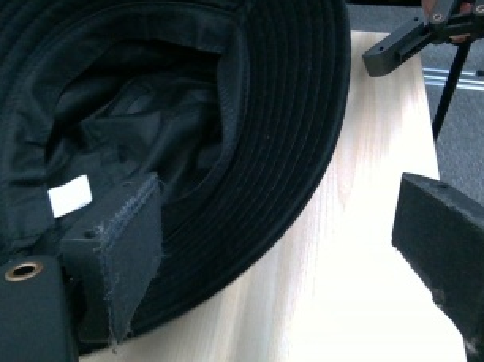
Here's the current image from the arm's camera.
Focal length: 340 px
Measure the width of the small white label located at x=70, y=196 from the image. Use cm. -> 3.0
How far away does the small white label located at x=70, y=196 sit from the point where this was shot? Use cm. -> 24.5
